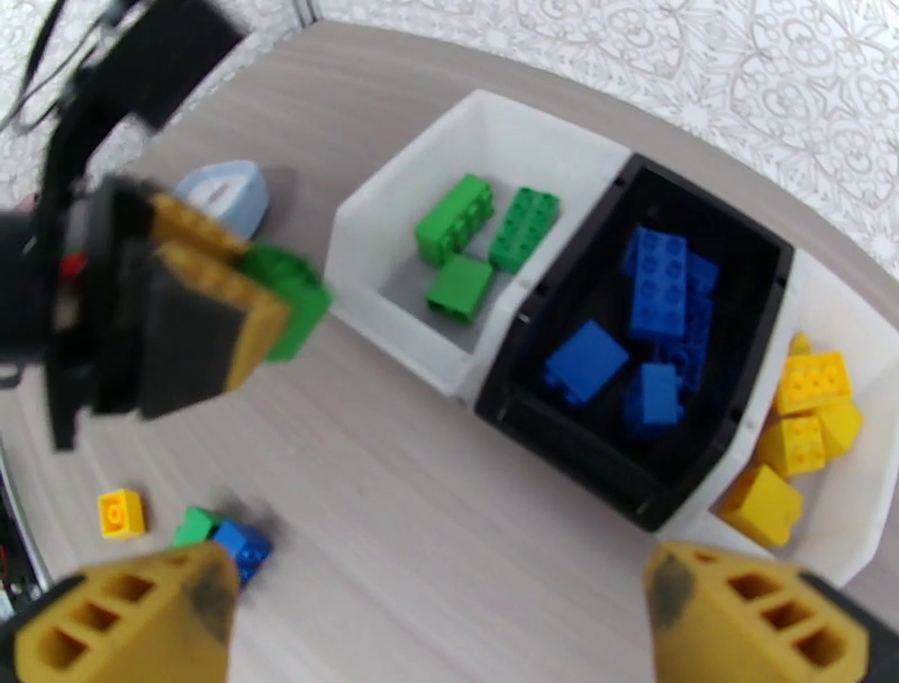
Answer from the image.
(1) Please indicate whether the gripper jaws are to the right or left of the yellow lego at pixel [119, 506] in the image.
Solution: right
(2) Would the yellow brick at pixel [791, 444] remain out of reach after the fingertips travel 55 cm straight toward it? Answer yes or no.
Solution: No.
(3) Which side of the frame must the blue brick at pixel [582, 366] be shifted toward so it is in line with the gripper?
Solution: left
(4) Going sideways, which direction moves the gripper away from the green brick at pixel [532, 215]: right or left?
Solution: left
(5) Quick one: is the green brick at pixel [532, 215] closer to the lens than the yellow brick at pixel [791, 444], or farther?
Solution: farther
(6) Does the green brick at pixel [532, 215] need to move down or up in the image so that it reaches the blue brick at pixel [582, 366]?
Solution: down
